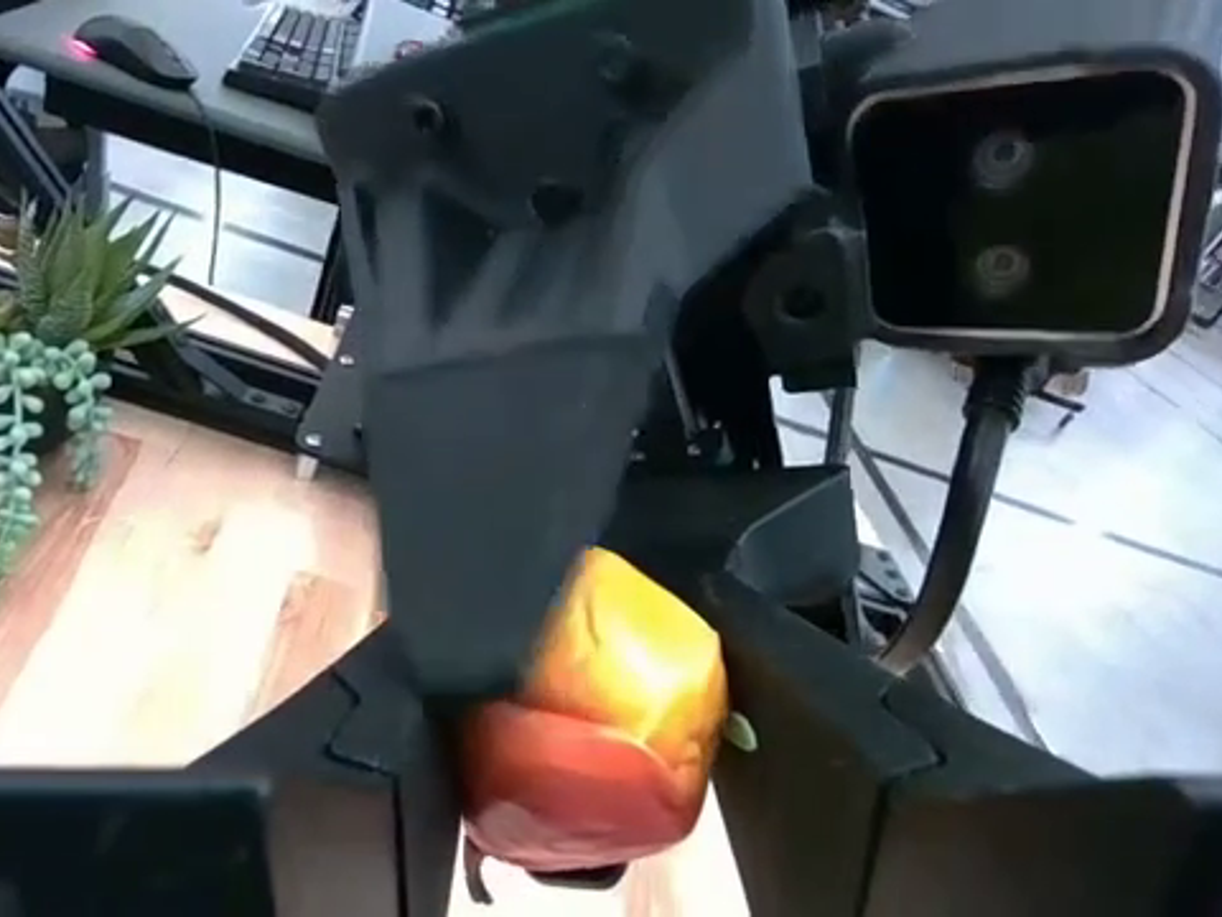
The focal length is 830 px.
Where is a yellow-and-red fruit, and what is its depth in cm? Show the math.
Location: (596, 701)
Edges: (514, 863), (696, 614)
Apparent size = √((696 - 514)² + (863 - 614)²) = 308 px
True size ≈ 3.0 cm
Distance from the camera = focal length · true size / apparent size = 830 · 3.0 / 308 = 8.1 cm
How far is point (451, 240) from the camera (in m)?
0.109
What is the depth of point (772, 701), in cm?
7.7
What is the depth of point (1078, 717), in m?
2.242
